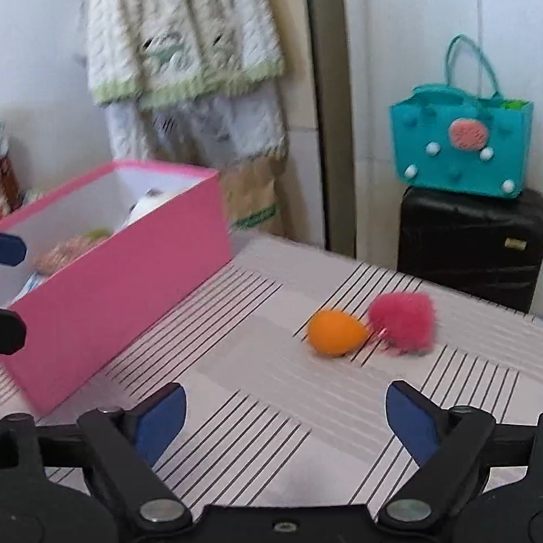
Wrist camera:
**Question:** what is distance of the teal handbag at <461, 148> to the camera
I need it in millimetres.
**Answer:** 789 millimetres.

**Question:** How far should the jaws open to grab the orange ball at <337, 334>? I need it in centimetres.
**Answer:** 5.1 centimetres.

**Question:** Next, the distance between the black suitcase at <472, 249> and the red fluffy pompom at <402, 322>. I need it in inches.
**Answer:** 25.0 inches.

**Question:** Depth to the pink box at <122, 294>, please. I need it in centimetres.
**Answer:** 37.0 centimetres.

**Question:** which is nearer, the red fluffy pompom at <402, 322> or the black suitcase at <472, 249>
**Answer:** The red fluffy pompom.

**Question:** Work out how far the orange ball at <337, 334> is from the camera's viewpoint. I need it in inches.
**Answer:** 13.7 inches.

